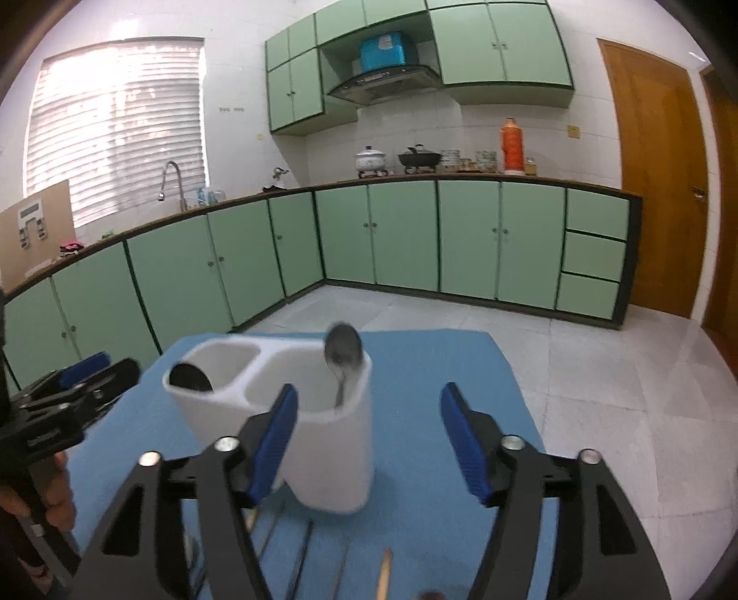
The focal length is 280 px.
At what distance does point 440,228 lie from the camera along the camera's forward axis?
1.567 metres

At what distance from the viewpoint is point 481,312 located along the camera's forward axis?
5.153 feet

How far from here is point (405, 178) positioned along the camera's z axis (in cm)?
153.9

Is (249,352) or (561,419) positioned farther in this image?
(561,419)

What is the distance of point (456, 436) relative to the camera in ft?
0.286

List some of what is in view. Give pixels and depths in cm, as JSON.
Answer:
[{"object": "white two-compartment utensil holder", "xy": [332, 457], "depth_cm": 15.0}, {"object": "black spoon", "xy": [189, 376], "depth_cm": 18.4}, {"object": "metal spoon", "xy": [344, 353], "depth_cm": 17.8}]

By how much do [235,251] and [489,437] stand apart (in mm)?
1666

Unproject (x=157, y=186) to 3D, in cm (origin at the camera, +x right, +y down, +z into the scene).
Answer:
(-141.1, -85.6, 135.1)

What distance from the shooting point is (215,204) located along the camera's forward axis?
1299 millimetres

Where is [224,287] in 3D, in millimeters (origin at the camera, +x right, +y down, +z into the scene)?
(-816, -157, 1449)

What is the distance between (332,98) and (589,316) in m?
2.314

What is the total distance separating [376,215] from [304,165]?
126.2cm

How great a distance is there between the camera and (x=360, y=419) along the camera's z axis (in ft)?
0.492

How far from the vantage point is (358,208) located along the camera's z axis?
5.916 feet

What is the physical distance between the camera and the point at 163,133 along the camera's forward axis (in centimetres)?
125.4

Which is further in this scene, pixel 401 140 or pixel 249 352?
pixel 401 140

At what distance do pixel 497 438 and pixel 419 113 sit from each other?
2.328 m

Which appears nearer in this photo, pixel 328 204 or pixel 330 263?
pixel 328 204
